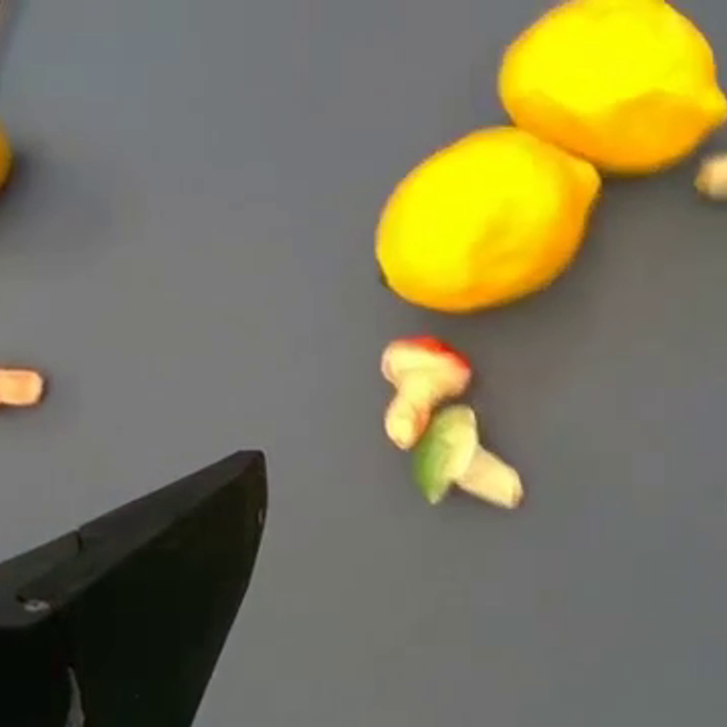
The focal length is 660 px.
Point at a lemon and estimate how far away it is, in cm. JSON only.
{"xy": [485, 215], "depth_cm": 18.8}
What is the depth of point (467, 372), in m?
0.21
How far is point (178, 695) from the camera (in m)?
0.08
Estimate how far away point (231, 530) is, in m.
0.09
